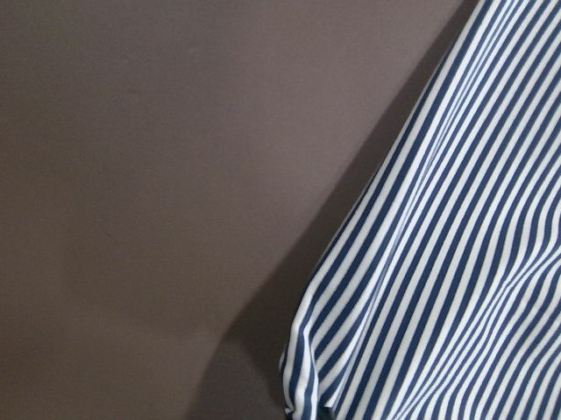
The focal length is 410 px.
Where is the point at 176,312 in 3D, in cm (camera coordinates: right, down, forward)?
(-4.8, 4.6, 18.8)

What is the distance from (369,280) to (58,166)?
15.1 cm

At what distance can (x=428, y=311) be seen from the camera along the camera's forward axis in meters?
0.192

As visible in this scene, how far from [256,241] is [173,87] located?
82 millimetres

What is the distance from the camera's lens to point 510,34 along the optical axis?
20.3 cm

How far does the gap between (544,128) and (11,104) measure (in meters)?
0.256

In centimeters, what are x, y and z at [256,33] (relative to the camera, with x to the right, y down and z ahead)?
(-1.2, -8.6, 19.7)

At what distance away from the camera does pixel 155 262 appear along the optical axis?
0.188m

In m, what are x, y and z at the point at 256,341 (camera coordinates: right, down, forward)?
(-0.011, 0.060, 0.190)

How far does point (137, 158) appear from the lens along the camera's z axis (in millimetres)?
190

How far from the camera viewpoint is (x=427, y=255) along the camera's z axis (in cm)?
19.4

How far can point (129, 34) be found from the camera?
19.2cm

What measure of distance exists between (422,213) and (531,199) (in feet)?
0.185

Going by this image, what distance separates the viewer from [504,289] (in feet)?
0.644

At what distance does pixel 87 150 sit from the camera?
0.618 ft

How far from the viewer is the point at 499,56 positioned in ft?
0.665

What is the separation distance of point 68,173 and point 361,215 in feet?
0.448

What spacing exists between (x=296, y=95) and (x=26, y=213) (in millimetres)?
136
